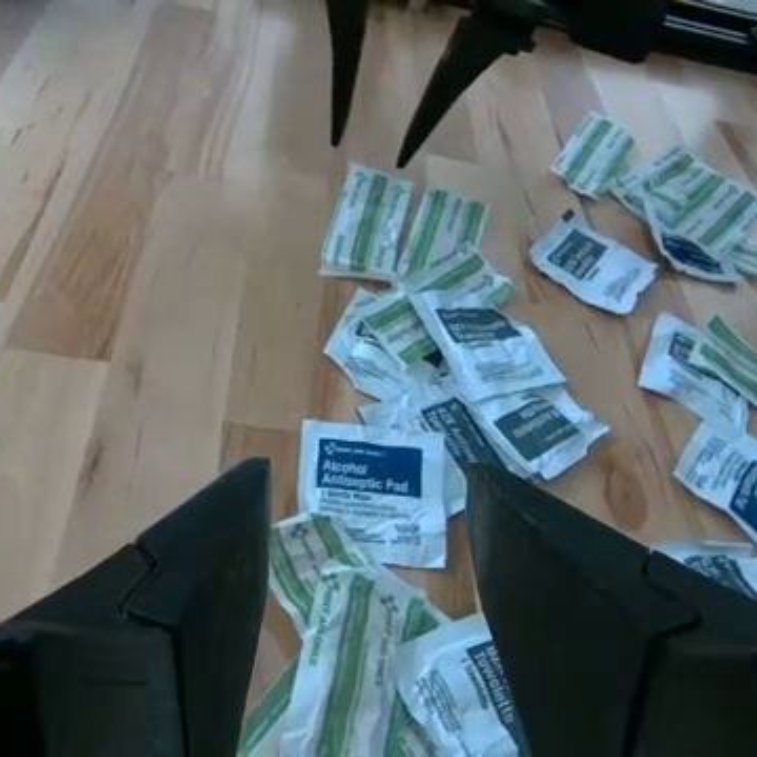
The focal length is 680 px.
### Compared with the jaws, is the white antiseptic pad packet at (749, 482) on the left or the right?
right

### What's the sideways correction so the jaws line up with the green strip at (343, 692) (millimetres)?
left by 3 mm

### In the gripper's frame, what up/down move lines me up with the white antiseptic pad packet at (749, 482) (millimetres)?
down by 75 mm

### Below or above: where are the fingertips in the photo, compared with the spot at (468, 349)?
below

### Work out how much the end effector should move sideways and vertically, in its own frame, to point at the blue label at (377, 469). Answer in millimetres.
right by 11 mm, down by 55 mm

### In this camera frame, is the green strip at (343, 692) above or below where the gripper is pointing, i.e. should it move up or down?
down

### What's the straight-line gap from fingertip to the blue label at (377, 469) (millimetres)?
132 mm

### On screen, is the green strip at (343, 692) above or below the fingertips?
below

